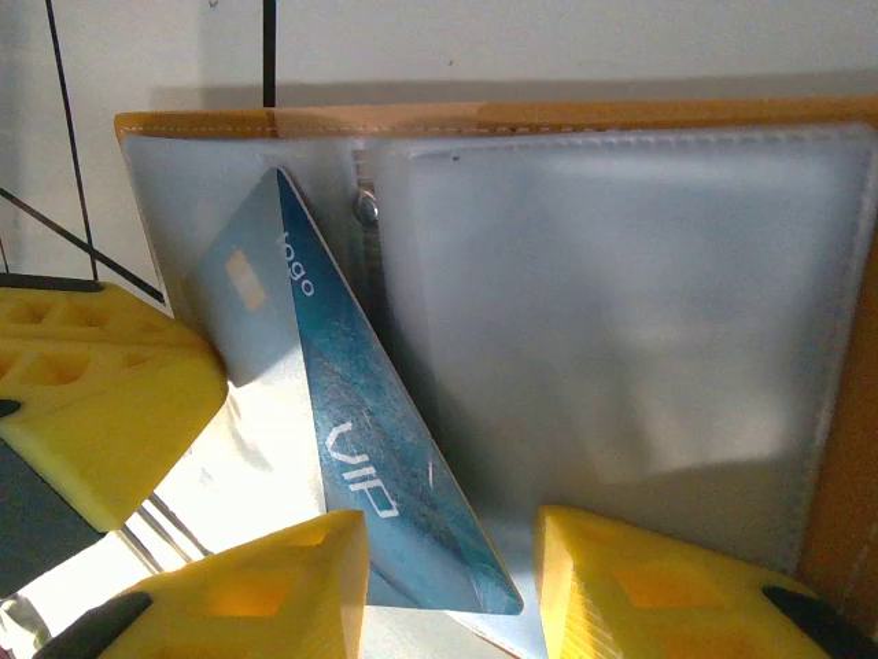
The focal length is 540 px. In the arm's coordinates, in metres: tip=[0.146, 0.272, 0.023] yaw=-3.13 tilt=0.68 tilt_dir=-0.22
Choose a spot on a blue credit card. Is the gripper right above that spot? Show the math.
Blue credit card: pixel (371, 453)
Spot straight below the gripper: (462, 524)
Gap right in the picture ≈ -0.020 m
Gap up in the picture ≈ 0.008 m
Picture right, in the arm's axes = (cos(yaw), sin(yaw)) = (cos(-3.13), sin(-3.13)) = (-1.000, -0.012)
Picture up, in the arm's axes = (-sin(yaw), cos(yaw)) = (0.012, -1.000)
Move = gap right × picture right + gap up × picture up = -0.020 × (-1.000, -0.012) + 0.008 × (0.012, -1.000) = (0.020, -0.008) m
Goal = tip + move = (0.146, 0.272) + (0.020, -0.008) = (0.166, 0.264) m
Distance to move = √(0.020² + (-0.008)²) = 0.022 m
Lined up (within 0.02 m)? 0.022 ≥ 0.02, so no
